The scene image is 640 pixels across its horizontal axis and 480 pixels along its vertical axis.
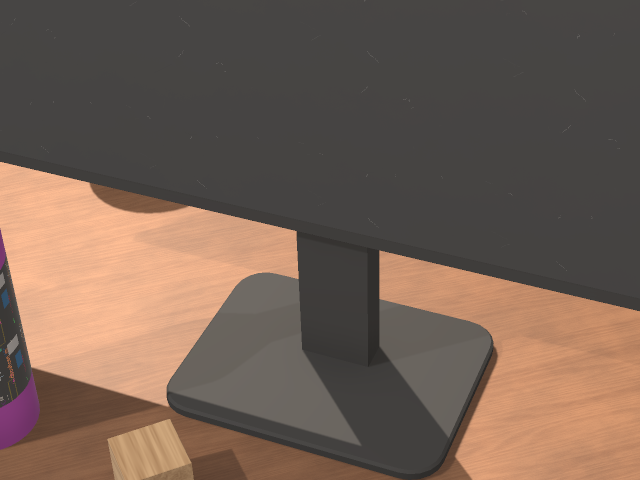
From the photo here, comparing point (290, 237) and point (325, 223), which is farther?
point (290, 237)

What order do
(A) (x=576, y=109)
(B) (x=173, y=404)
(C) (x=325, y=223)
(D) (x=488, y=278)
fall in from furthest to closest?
(D) (x=488, y=278) → (B) (x=173, y=404) → (C) (x=325, y=223) → (A) (x=576, y=109)

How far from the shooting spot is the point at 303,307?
40.23 inches

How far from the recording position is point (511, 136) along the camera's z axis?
0.844m

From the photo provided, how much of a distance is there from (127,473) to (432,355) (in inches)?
10.36

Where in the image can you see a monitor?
(356, 175)

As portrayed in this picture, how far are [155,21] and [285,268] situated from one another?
30.8cm

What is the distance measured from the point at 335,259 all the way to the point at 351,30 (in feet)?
0.653

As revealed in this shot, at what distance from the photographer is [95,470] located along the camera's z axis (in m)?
0.971

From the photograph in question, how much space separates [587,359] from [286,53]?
0.358 meters

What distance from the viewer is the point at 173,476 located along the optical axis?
2.999 feet

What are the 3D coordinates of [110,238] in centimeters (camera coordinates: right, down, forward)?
(-18.4, -0.1, 118.4)

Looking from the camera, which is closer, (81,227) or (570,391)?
(570,391)

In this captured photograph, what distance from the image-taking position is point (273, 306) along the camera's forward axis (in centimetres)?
109.1

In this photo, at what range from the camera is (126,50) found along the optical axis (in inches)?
36.42

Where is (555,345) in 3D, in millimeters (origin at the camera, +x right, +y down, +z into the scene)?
(185, 83, 1061)

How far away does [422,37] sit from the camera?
32.52 inches

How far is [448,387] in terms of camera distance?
1013 mm
